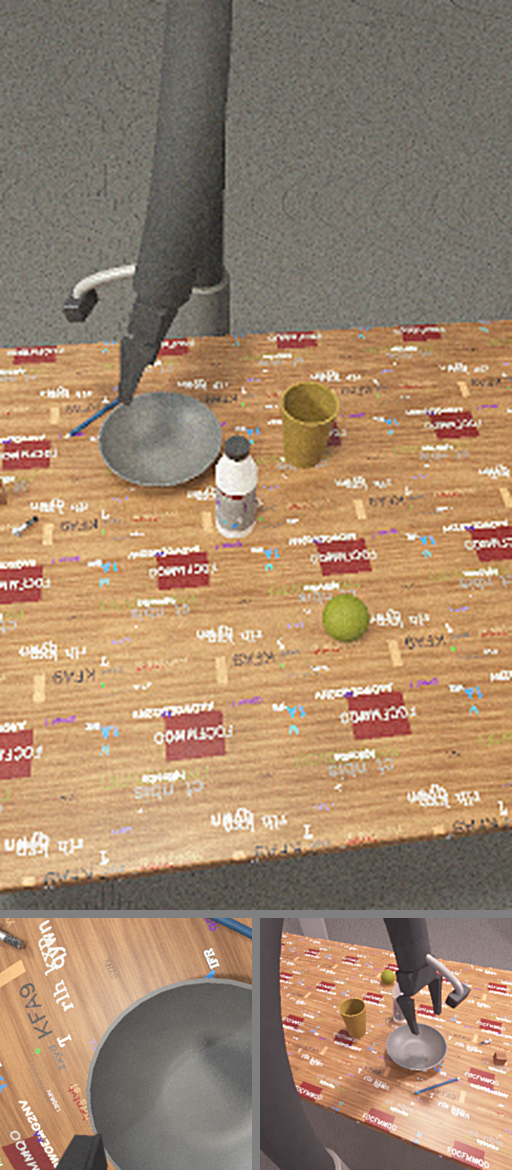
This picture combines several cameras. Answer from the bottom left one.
Estimate the real-world distance between pixel (x=3, y=1065) and the bolt @ (x=4, y=936). Round it.

11 centimetres

Does the gap between the lens and the bowl @ (x=208, y=1093) exceed 41 centimetres? Yes or no?

no

What's the depth of the bolt @ (x=4, y=936) in this frame? Round it.

26 centimetres

How far is pixel (x=151, y=1167) from me, looking through this camera? Round it.

25 centimetres

I want to know how far pixel (x=3, y=1065) is from the camera. Round it.

29 centimetres

